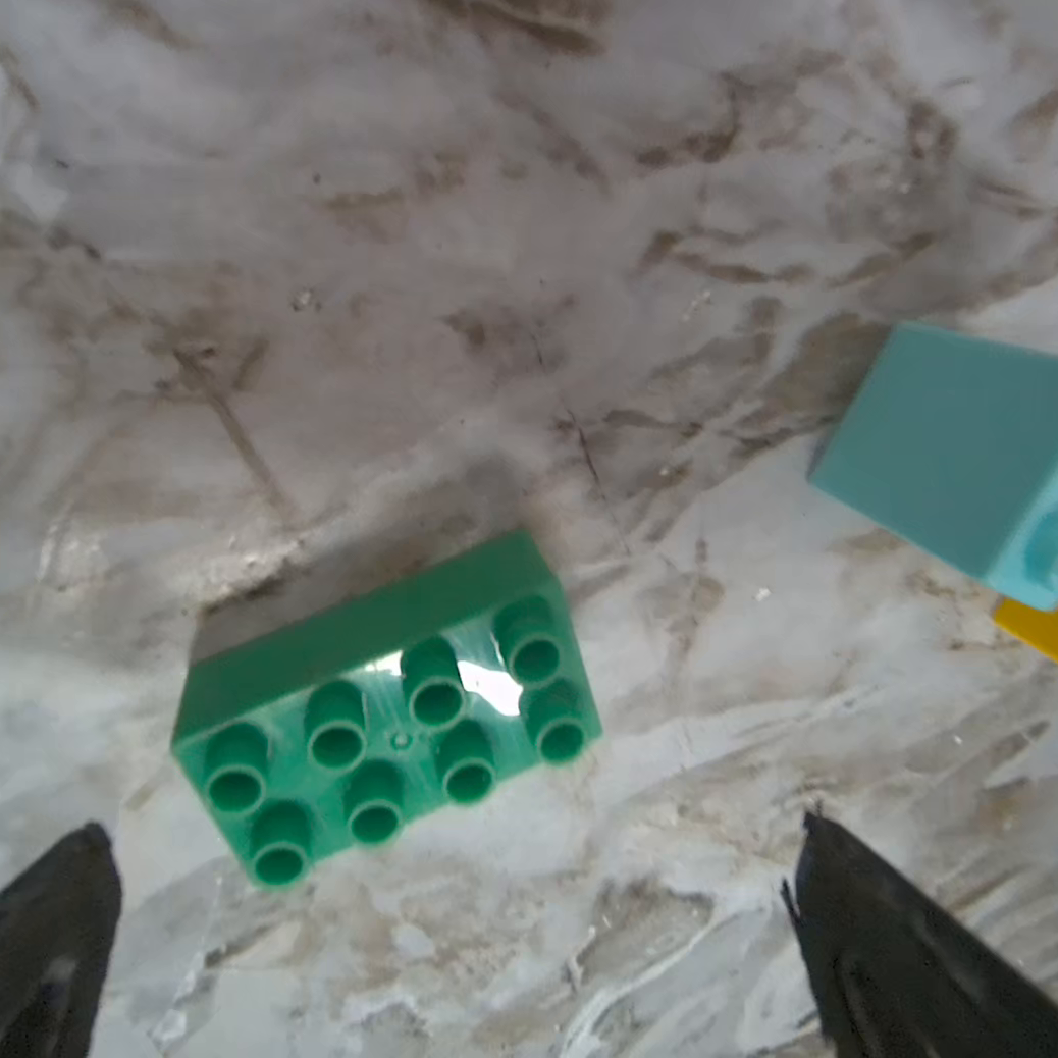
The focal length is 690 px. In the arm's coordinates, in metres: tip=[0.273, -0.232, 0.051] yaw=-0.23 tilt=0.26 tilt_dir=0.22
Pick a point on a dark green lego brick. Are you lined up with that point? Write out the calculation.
Dark green lego brick: at (360, 720)
Where the gripper would land: (427, 755)
Error right in the image: about -0.011 m
Error up in the image: about 0.010 m
Image right, in the arm's axes = (cos(yaw), sin(yaw)) = (cos(-0.23), sin(-0.23)) = (0.974, -0.228)
Image up, in the arm's axes = (-sin(yaw), cos(yaw)) = (0.228, 0.974)
Move = error right * image right + error up * image up = -0.011 * (0.974, -0.228) + 0.010 * (0.228, 0.974) = (-0.008, 0.012) m
New position = tip + move = (0.273, -0.232) + (-0.008, 0.012) = (0.265, -0.220) m
Distance to move = sqrt((-0.008)^2 + 0.012^2) = 0.014 m
Lined up (within 0.02 m)? 0.014 < 0.02, so yes
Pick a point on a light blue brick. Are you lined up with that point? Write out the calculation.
Light blue brick: at (999, 448)
Where the gripper would land: (427, 755)
Error right in the image: about 0.088 m
Error up in the image: about 0.046 m
Image right, in the arm's axes = (cos(yaw), sin(yaw)) = (cos(-0.23), sin(-0.23)) = (0.974, -0.228)
Image up, in the arm's axes = (-sin(yaw), cos(yaw)) = (0.228, 0.974)
Move = error right * image right + error up * image up = 0.088 * (0.974, -0.228) + 0.046 * (0.228, 0.974) = (0.096, 0.025) m
New position = tip + move = (0.273, -0.232) + (0.096, 0.025) = (0.369, -0.207) m
Distance to move = sqrt(0.096^2 + 0.025^2) = 0.099 m
Lined up (within 0.02 m)? 0.099 >= 0.02, so no
